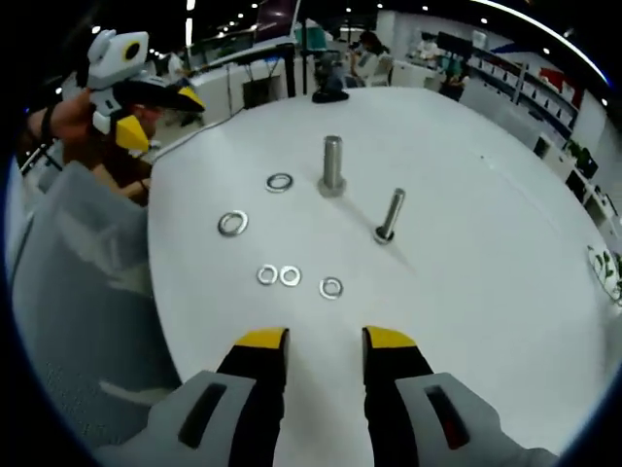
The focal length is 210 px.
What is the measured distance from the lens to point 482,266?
0.172m

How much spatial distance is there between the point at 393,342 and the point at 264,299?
0.113 meters

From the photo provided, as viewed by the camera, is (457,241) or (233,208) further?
(233,208)

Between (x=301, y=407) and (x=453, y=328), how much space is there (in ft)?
0.454

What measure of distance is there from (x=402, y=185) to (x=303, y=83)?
84.33 inches

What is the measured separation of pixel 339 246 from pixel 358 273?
1.27 inches

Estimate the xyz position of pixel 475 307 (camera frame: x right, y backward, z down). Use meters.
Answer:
(0.150, -0.146, 0.066)

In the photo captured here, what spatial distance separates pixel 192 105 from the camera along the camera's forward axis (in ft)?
0.611

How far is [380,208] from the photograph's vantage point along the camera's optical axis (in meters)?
0.221

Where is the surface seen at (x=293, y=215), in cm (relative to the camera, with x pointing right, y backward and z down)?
(-2.7, -21.7, -2.4)

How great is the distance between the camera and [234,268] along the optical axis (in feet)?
0.591

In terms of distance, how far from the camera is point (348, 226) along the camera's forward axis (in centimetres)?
20.7

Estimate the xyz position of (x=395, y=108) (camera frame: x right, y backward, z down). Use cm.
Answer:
(20.6, -44.8, -34.9)

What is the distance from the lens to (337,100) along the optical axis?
18.16 inches

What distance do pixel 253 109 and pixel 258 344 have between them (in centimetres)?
55.4

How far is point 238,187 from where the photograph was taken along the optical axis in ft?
0.819

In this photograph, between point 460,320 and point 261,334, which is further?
point 460,320

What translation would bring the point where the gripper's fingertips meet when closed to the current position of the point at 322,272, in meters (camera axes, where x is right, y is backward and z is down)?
(-0.001, -0.051, -0.032)

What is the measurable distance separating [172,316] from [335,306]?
0.153m

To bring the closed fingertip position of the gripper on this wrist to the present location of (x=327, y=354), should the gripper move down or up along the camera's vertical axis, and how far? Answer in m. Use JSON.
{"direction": "down", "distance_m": 0.024}

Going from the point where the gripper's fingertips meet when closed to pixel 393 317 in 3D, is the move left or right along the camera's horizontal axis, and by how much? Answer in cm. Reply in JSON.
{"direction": "right", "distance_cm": 5.6}

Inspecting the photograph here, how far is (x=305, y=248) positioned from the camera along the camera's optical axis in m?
0.192

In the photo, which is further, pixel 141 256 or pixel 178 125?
pixel 178 125

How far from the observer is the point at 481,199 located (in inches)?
9.25

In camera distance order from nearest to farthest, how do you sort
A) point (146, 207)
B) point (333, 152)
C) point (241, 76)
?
point (333, 152), point (146, 207), point (241, 76)

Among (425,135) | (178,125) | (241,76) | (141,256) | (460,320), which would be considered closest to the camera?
(460,320)

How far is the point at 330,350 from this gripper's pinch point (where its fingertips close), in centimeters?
2.6
